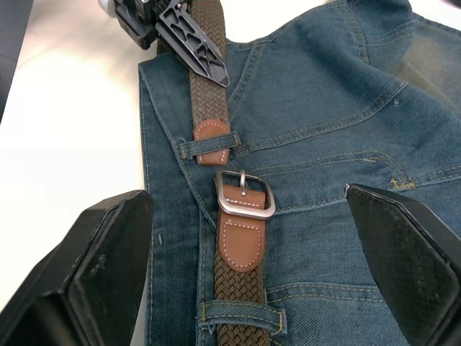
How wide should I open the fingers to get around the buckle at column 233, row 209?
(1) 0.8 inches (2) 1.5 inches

2

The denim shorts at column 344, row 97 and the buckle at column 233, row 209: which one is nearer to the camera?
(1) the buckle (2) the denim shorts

1

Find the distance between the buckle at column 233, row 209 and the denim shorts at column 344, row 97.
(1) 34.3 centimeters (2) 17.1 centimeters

2

